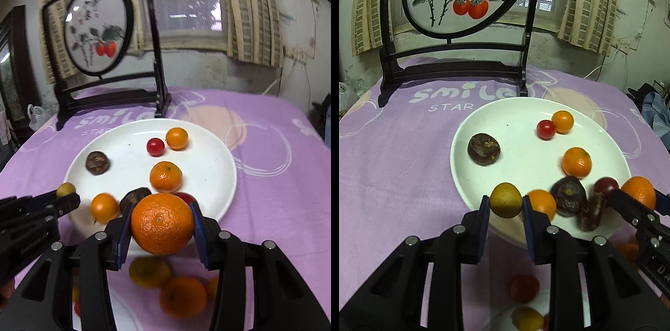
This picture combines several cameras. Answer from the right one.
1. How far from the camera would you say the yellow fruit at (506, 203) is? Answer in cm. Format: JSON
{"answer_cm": 11.0}
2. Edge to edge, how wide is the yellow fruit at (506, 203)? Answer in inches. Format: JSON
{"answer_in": 1.0}
